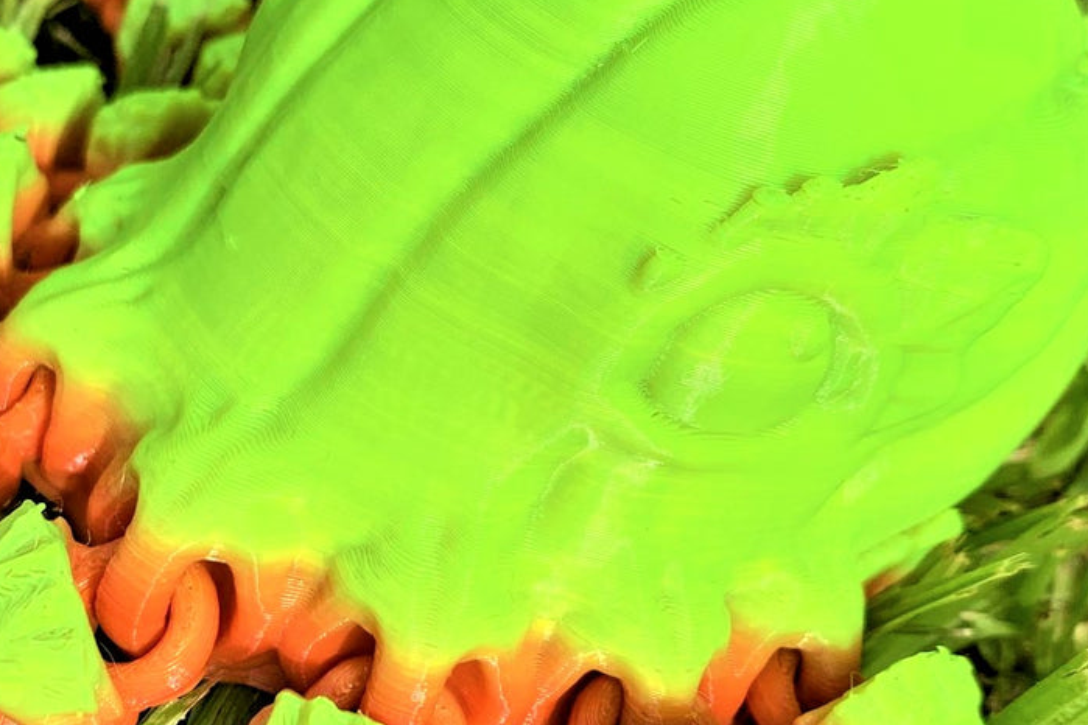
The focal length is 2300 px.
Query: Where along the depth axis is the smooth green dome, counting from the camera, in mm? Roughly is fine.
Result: 148 mm
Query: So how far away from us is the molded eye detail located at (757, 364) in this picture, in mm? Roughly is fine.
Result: 149 mm
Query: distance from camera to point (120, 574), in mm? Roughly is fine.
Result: 157 mm
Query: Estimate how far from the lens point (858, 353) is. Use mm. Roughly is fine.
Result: 151 mm
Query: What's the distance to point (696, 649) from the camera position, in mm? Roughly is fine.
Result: 160 mm
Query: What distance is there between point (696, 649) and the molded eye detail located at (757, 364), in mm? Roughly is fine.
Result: 23 mm
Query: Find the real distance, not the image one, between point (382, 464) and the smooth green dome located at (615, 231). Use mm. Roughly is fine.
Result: 22 mm
